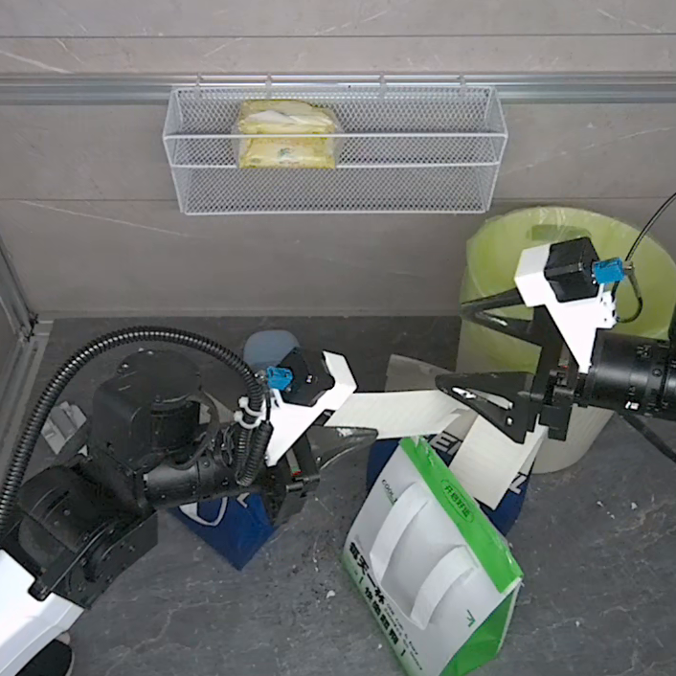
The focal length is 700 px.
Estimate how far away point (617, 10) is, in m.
0.871
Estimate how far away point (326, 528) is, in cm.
97.5
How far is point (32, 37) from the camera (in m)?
0.902
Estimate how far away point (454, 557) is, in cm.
68.6
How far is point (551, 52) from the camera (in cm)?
91.5
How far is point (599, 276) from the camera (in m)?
0.443
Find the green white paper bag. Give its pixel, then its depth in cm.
(439, 581), 68.5 cm
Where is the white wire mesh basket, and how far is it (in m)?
(385, 157), 0.902 m
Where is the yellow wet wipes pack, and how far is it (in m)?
(273, 134), 0.887 m
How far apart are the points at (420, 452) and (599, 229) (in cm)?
45.2
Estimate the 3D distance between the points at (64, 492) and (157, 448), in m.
0.066
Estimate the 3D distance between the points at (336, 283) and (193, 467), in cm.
73.6
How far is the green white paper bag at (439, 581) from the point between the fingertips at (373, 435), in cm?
19.6
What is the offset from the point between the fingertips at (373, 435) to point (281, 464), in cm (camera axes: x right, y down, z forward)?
-7.3, 1.5, -7.6
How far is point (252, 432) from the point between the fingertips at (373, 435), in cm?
11.4
